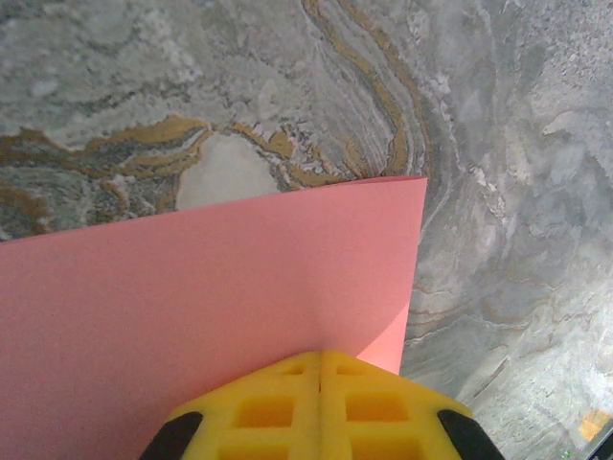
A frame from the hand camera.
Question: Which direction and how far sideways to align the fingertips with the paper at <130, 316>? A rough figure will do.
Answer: Close to 3 cm left.

